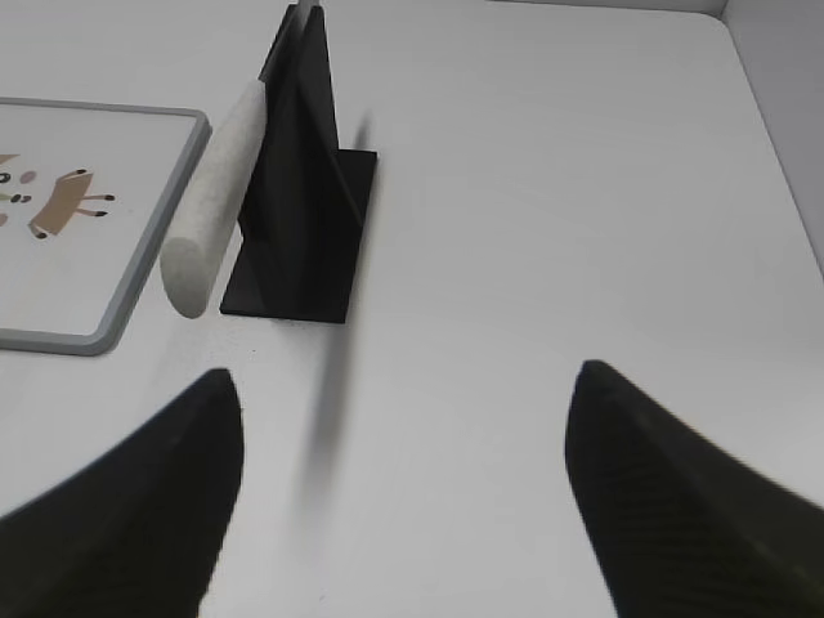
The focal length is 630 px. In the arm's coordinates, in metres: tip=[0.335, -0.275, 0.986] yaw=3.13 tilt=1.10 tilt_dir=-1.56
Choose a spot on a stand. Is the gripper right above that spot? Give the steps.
Stand: at (304, 193)
Spot straight below the gripper: below the picture
Error right in the picture ≈ -0.065 m
Error up in the picture ≈ 0.222 m
Picture right, in the arm's axes = (cos(yaw), sin(yaw)) = (cos(3.13), sin(3.13)) = (-1.000, 0.012)
Picture up, in the arm's axes = (-sin(yaw), cos(yaw)) = (-0.012, -1.000)
Move = error right × picture right + error up × picture up = -0.065 × (-1.000, 0.012) + 0.222 × (-0.012, -1.000) = (0.062, -0.223) m
Target = tip + move = (0.335, -0.275) + (0.062, -0.223) = (0.397, -0.498) m
Length of the move = √(0.062² + (-0.223)²) = 0.231 m
Lined up (within 0.02 m)? 0.231 ≥ 0.02, so no
